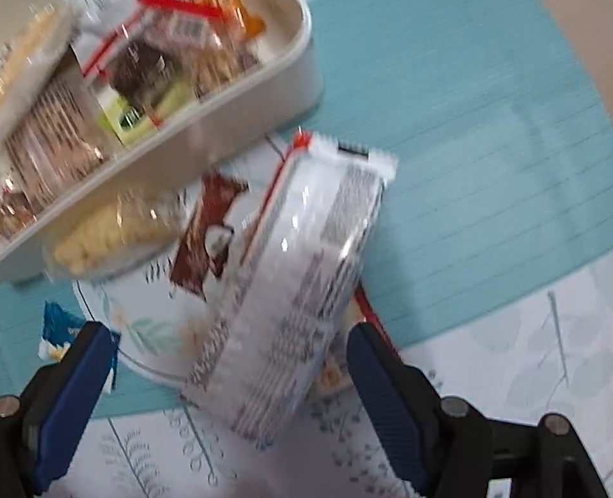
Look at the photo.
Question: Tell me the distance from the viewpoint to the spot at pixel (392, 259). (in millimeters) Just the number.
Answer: 217

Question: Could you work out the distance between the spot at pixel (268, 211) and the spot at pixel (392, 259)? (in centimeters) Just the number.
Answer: 8.0

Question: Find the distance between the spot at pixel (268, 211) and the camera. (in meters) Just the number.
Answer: 0.179

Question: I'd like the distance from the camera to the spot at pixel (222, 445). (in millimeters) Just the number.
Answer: 243

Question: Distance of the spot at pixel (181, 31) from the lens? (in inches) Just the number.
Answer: 8.3

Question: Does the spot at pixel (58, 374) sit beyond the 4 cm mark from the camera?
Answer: yes

